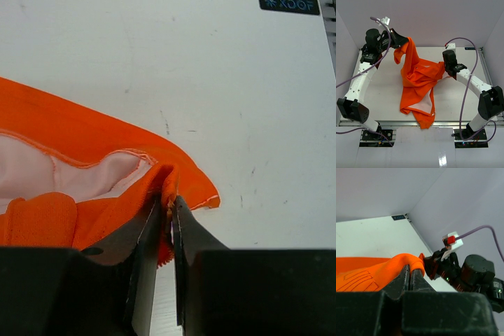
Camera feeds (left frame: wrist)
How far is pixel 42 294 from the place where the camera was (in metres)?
0.03

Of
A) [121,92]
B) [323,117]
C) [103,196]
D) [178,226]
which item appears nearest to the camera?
[178,226]

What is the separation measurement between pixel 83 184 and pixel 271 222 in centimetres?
24.1

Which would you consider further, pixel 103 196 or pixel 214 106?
pixel 214 106

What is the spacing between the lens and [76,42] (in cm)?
35.4

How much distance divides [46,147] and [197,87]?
0.21 metres

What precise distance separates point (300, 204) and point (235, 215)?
0.322 ft

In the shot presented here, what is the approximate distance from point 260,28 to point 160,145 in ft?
0.82

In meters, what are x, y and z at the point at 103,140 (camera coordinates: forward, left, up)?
(0.332, 0.077, 0.033)

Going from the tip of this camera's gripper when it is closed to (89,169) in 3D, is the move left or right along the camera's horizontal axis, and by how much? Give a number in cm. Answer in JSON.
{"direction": "left", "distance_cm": 9.0}

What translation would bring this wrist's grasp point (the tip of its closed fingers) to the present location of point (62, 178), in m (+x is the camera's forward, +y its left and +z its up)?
(0.168, 0.121, 0.007)

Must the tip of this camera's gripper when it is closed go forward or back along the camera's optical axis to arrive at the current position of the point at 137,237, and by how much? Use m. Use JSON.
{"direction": "back", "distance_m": 0.062}

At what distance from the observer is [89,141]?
0.33 meters

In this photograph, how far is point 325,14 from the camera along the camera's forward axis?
464 millimetres

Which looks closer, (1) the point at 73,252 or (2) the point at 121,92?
(1) the point at 73,252

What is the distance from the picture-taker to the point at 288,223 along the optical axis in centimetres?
35.7

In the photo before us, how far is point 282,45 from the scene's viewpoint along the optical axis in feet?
1.36

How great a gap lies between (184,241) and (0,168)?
295mm

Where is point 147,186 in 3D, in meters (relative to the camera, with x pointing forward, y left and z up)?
(0.140, 0.010, -0.009)

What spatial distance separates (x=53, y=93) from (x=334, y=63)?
431 mm

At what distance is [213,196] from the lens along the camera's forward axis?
0.34 metres

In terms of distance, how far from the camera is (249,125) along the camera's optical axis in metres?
0.38

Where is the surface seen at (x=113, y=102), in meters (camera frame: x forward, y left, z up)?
(0.347, 0.068, 0.082)

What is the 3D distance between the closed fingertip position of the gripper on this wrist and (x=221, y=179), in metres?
0.21

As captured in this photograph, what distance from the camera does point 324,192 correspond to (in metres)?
0.38

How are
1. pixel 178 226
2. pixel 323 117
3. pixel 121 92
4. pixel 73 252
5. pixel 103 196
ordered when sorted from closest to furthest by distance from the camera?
pixel 73 252, pixel 178 226, pixel 103 196, pixel 121 92, pixel 323 117

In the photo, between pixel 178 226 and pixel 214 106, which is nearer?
pixel 178 226
